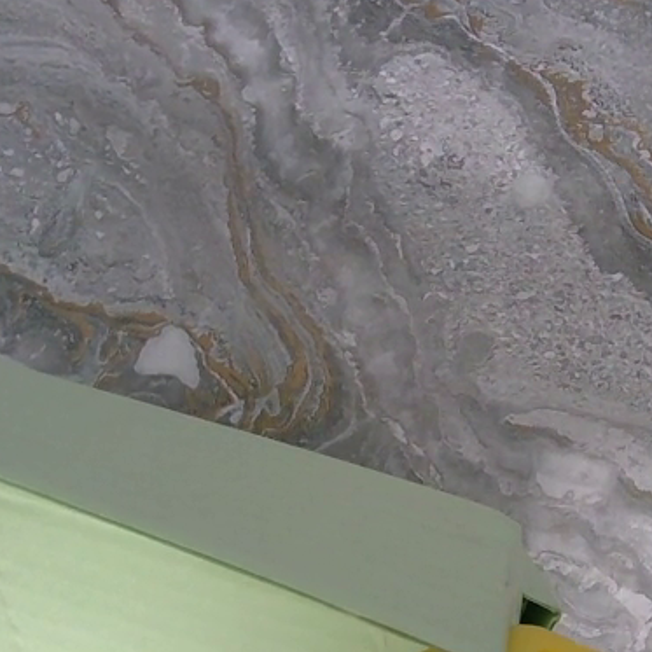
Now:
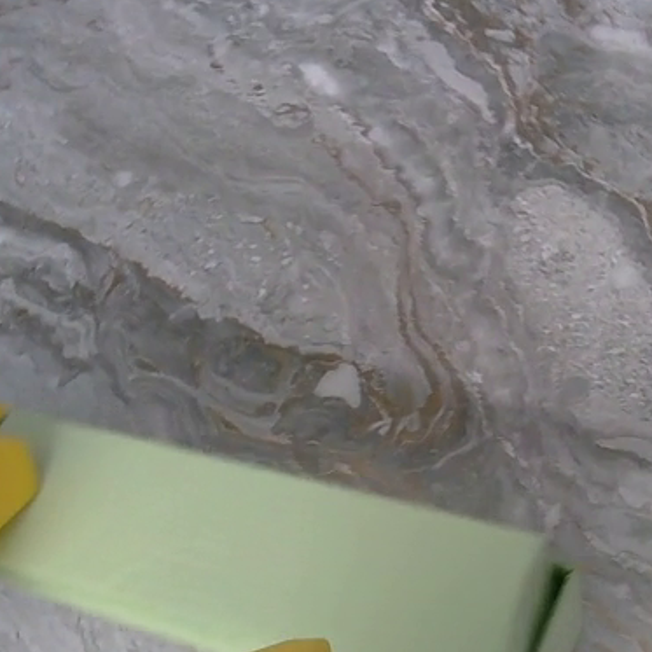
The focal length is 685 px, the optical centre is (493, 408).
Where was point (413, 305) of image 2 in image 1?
[253, 238]
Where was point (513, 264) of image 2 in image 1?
[383, 175]
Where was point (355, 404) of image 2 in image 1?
[193, 383]
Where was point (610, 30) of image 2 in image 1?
out of view
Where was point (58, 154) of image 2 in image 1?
out of view
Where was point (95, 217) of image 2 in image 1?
out of view
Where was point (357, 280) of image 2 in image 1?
[171, 203]
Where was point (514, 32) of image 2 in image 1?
out of view
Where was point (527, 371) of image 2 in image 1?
[413, 327]
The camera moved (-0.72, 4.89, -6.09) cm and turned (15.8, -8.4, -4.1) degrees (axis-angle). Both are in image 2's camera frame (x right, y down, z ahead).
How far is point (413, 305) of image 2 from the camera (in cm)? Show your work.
Match in image 1: (253, 238)
Lens distortion: small
With the camera's turn undone = (253, 238) rotated by (-15.8, 8.4, 4.1) degrees = (372, 421)
Parallax in y = 421 - 305 = 116 px
Pixels from centre = 421 - 408 = 13 px
Depth = (focal length * move down - pixels from centre * move ahead) / parallax = (685 * 4.89 - 13 * (-6.09)) / 116 = (3349.65 - (-79.17)) / 116 = 3428.82 / 116 = 29.6 cm
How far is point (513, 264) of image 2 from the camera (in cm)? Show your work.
Match in image 1: (383, 175)
Lens distortion: small
With the camera's turn undone = (383, 175) rotated by (-15.8, 8.4, 4.1) degrees = (497, 371)
Parallax in y = 371 - 264 = 107 px
Pixels from centre = 371 - 408 = -37 px
Depth = (focal length * move down - pixels from centre * move ahead) / parallax = (685 * 4.89 - (-37) * (-6.09)) / 107 = (3349.65 - 225.33) / 107 = 3124.32 / 107 = 29.2 cm
